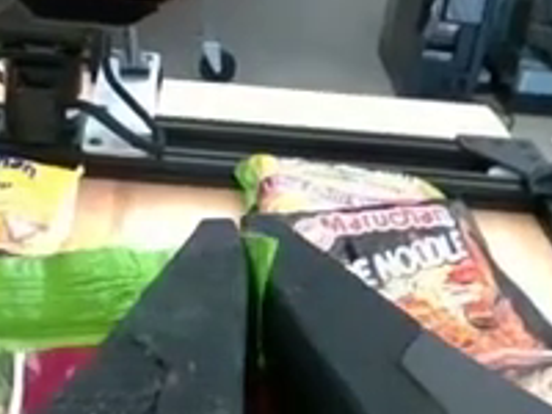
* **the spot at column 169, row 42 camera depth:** 307 cm.
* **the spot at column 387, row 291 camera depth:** 50 cm.
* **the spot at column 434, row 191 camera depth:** 62 cm.
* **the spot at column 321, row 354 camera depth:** 7 cm.
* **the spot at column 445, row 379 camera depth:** 7 cm.
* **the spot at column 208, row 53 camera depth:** 290 cm.
